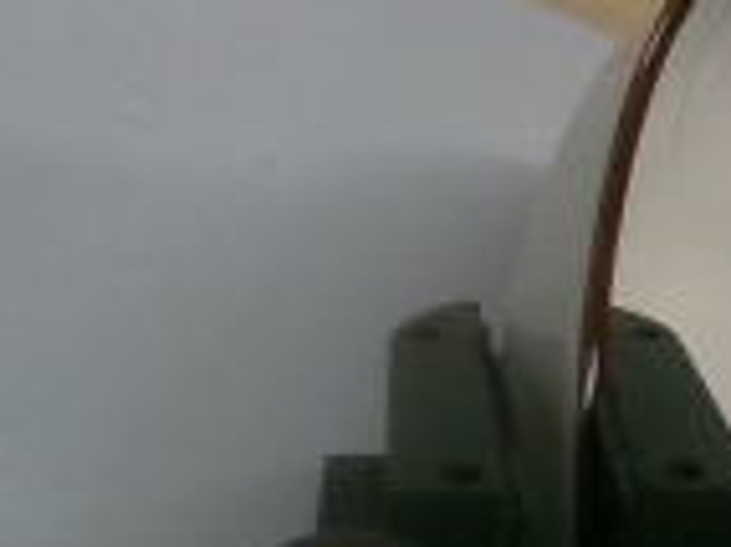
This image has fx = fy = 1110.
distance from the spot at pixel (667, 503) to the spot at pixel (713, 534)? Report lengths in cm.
The spot at pixel (667, 503) and the spot at pixel (713, 534) are 0.4 cm apart.
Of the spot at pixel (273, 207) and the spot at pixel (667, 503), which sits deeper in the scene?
Of the pair the spot at pixel (273, 207) and the spot at pixel (667, 503), the one farther out is the spot at pixel (273, 207).
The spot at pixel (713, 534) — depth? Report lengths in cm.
The spot at pixel (713, 534) sits 7.3 cm from the camera.
